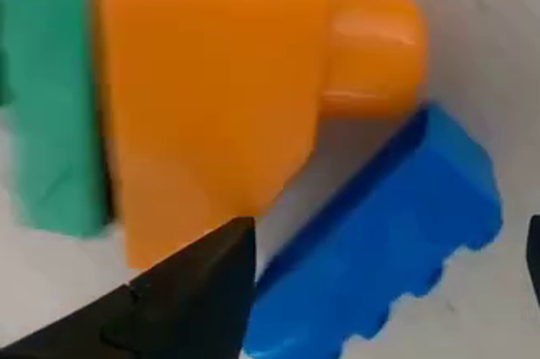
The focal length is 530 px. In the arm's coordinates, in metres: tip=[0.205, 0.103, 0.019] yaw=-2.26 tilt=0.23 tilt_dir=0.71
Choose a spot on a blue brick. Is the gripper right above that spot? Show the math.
Blue brick: pixel (376, 242)
Where the gripper would land: (391, 225)
Gap right in the image: about -0.003 m
Gap up in the image: about -0.005 m
Image right, in the arm's axes = (cos(yaw), sin(yaw)) = (cos(-2.26), sin(-2.26)) = (-0.636, -0.772)
Image up, in the arm's axes = (-sin(yaw), cos(yaw)) = (0.772, -0.636)
Move = gap right * image right + gap up * image up = -0.003 * (-0.636, -0.772) + (-0.005) * (0.772, -0.636) = (-0.002, 0.005) m
New position = tip + move = (0.205, 0.103) + (-0.002, 0.005) = (0.203, 0.108) m
Distance to move = sqrt((-0.002)^2 + 0.005^2) = 0.005 m
Lined up (within 0.02 m)? 0.005 < 0.02, so yes
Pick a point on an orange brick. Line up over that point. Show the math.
Orange brick: pixel (213, 86)
Where the gripper would land: (391, 225)
Gap right in the image: about -0.034 m
Gap up in the image: about 0.030 m
Image right, in the arm's axes = (cos(yaw), sin(yaw)) = (cos(-2.26), sin(-2.26)) = (-0.636, -0.772)
Image up, in the arm's axes = (-sin(yaw), cos(yaw)) = (0.772, -0.636)
Move = gap right * image right + gap up * image up = -0.034 * (-0.636, -0.772) + 0.030 * (0.772, -0.636) = (0.045, 0.007) m
New position = tip + move = (0.205, 0.103) + (0.045, 0.007) = (0.250, 0.110) m
Distance to move = sqrt(0.045^2 + 0.007^2) = 0.046 m
Lined up before the move (within 0.02 m)? 0.046 >= 0.02, so no
